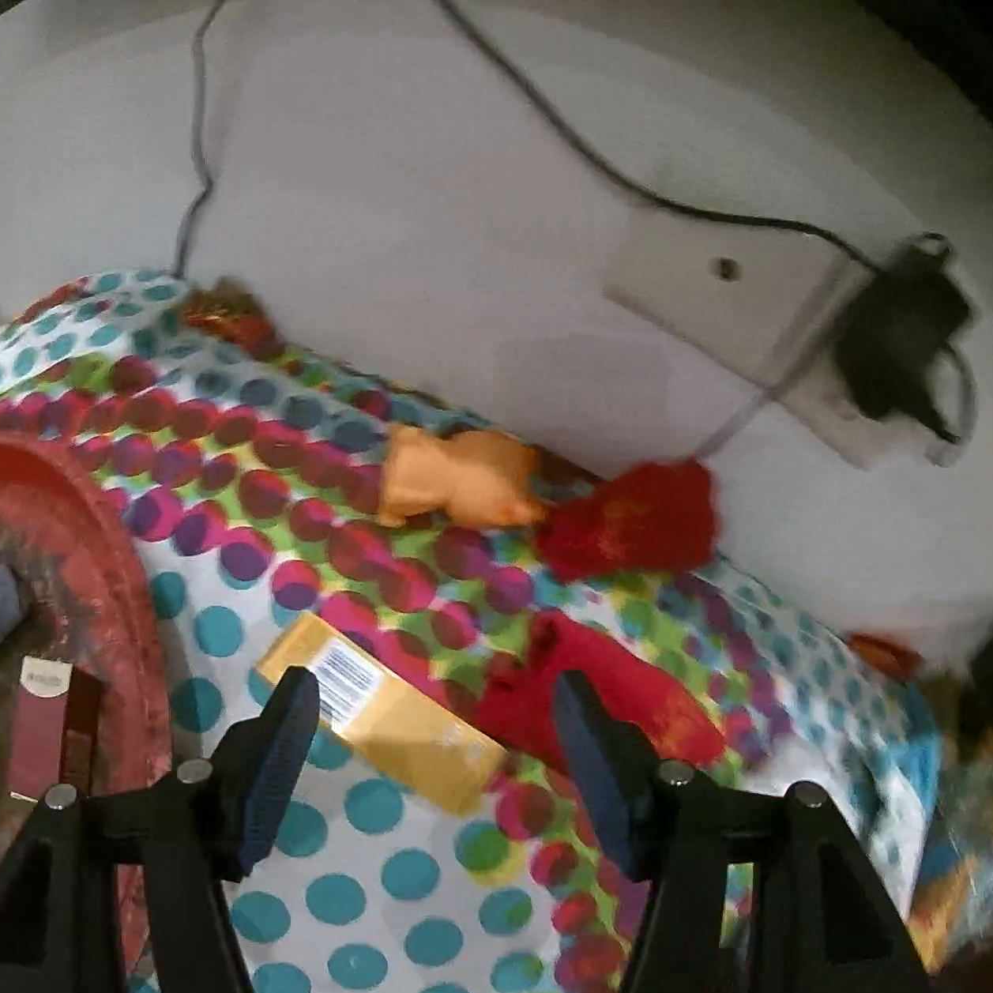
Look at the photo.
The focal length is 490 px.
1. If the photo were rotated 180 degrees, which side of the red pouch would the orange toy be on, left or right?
right
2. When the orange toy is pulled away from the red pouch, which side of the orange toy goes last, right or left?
right
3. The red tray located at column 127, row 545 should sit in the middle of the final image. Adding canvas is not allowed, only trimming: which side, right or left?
right
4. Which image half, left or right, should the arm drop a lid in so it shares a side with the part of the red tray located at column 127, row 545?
left
